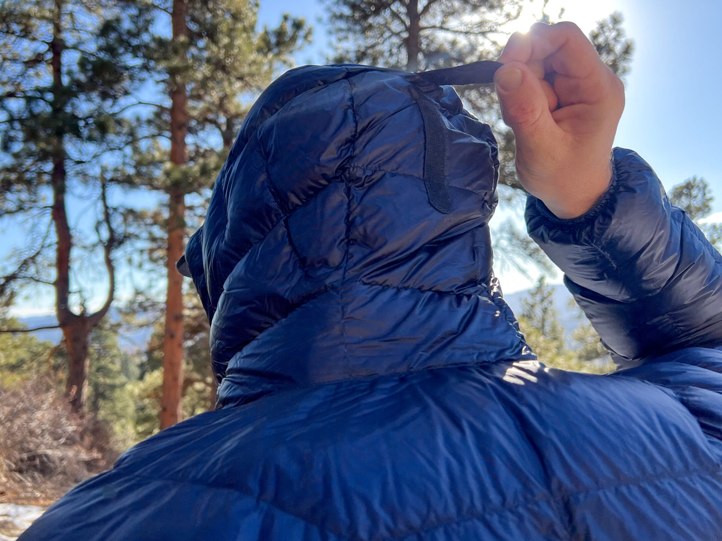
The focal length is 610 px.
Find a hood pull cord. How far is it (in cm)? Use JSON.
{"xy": [462, 74], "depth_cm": 53.2}
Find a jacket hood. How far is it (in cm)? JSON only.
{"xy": [351, 235], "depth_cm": 47.6}
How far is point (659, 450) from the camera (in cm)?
38.8
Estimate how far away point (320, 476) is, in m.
0.360
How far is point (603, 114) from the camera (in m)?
0.551
